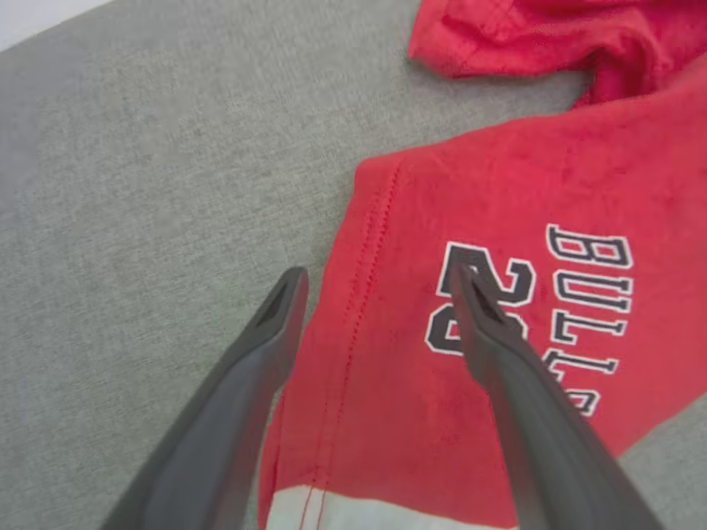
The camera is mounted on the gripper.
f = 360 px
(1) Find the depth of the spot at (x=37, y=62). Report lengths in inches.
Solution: 6.7
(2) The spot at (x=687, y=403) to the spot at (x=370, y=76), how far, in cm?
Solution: 18.6
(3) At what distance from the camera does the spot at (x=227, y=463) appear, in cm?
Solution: 6.3
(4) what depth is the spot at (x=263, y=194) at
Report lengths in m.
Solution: 0.149
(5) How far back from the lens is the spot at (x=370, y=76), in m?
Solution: 0.154
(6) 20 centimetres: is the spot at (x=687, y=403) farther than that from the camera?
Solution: no
